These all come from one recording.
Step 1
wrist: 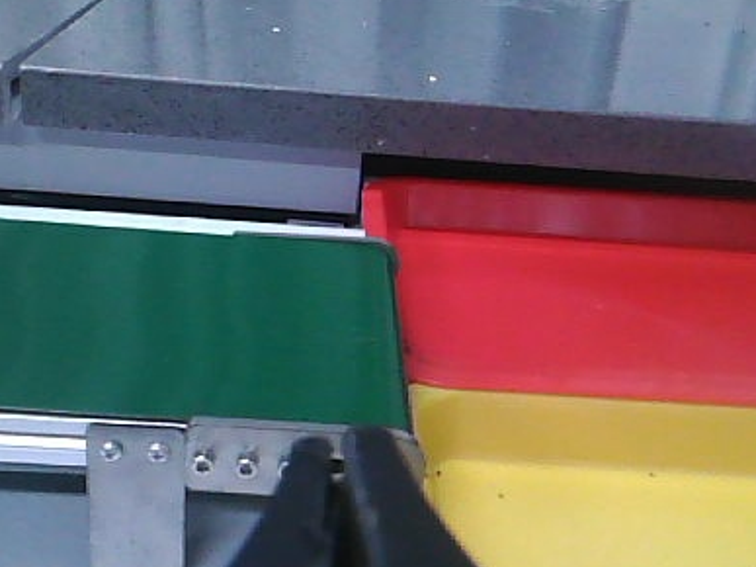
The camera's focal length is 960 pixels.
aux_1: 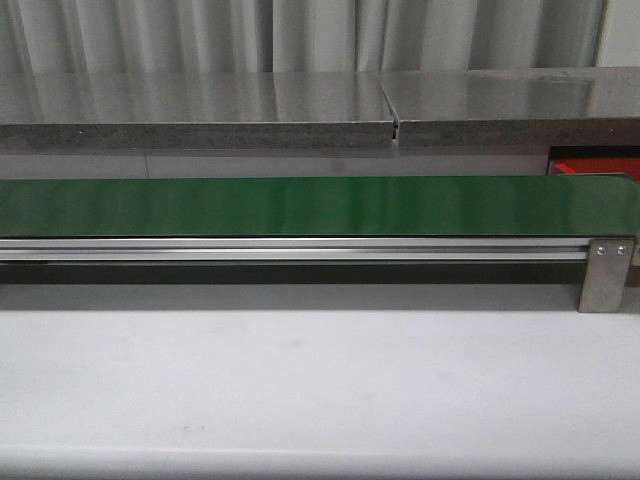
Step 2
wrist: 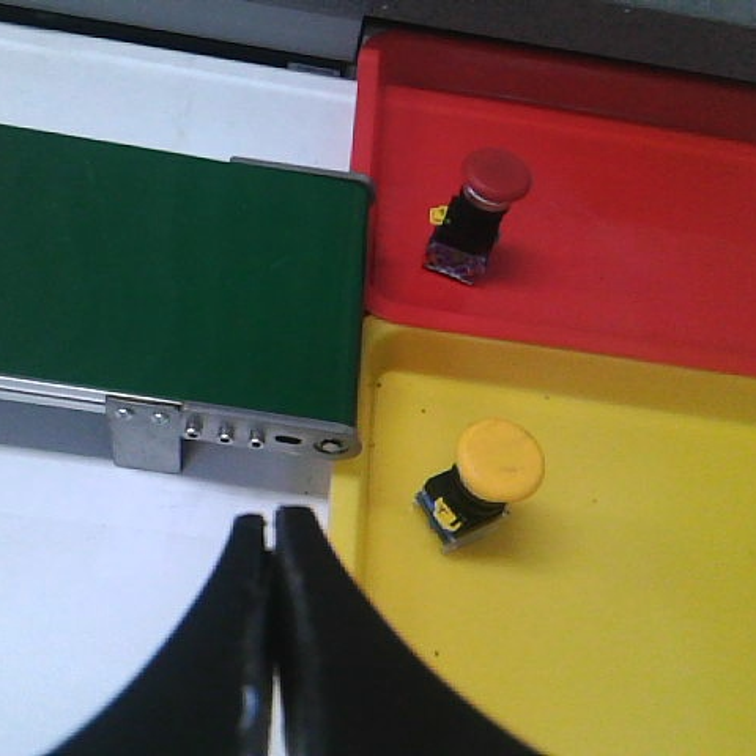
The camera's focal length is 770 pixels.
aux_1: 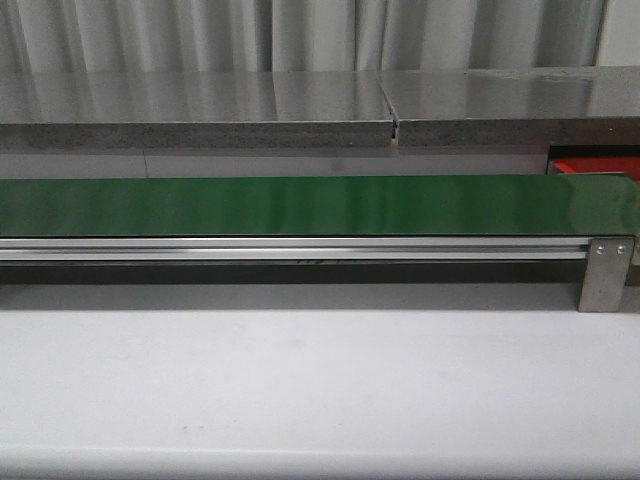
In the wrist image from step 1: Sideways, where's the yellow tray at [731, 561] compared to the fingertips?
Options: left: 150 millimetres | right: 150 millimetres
right: 150 millimetres

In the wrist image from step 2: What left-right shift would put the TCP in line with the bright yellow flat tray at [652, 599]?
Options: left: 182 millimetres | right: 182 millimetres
right: 182 millimetres

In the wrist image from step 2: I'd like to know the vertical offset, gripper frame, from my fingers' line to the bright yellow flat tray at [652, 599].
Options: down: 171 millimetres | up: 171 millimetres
down: 171 millimetres

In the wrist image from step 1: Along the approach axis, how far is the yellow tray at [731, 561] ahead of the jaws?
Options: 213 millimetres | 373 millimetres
213 millimetres

